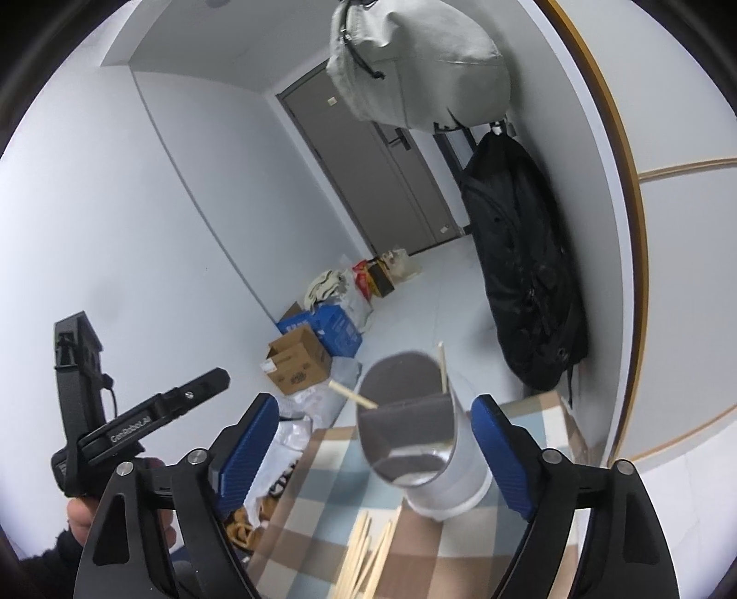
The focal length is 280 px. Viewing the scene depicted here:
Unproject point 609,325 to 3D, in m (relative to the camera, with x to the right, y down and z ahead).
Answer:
(0.302, 0.007, 0.279)

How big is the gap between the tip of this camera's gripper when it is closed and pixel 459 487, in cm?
19.0

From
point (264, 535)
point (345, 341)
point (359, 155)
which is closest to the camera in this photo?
point (264, 535)

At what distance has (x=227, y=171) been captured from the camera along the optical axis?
1398mm

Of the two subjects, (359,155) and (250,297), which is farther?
(359,155)

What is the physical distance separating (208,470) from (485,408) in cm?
10.3

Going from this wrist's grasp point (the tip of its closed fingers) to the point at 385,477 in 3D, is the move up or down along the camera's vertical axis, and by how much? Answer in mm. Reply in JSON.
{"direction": "down", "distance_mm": 118}

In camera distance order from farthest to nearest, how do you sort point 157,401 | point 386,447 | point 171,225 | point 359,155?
point 359,155
point 171,225
point 386,447
point 157,401

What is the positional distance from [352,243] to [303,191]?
2.248ft

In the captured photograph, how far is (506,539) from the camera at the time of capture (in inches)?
8.25

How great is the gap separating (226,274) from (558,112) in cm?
143.8

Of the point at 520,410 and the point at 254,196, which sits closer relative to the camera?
the point at 520,410

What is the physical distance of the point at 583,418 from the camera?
54.2cm

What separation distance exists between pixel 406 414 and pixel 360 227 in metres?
2.49

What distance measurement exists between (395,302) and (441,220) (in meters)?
0.97

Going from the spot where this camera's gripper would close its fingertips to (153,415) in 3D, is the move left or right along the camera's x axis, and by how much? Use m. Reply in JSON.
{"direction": "left", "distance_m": 0.137}

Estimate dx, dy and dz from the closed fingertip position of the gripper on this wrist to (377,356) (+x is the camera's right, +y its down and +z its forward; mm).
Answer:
(1, 149, 1332)

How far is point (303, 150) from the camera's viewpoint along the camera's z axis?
218.1 cm

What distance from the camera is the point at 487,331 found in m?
1.17

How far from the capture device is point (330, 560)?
272 millimetres

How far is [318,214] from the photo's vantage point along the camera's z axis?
7.197 feet

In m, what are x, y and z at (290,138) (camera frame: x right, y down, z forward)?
(-0.776, -1.624, 2.087)

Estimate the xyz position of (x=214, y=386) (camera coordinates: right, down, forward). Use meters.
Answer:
(-0.120, 0.049, 0.182)

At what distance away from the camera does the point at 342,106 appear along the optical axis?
6.270 feet

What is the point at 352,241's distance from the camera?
8.400 feet

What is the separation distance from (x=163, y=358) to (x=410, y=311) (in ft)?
4.35

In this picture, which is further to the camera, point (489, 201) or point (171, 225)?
point (171, 225)
